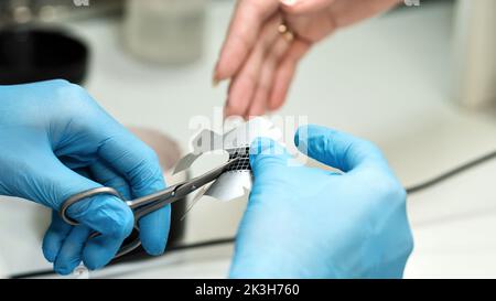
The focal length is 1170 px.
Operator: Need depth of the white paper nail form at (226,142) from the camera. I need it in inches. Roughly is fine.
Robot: About 25 in
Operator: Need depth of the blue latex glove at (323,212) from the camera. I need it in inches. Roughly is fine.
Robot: About 23 in
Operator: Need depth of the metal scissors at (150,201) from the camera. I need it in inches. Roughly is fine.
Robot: About 25 in
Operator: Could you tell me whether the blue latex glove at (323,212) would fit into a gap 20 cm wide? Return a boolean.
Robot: True
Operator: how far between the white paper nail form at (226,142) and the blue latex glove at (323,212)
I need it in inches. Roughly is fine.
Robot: About 3 in
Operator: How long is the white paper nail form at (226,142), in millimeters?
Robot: About 64 mm
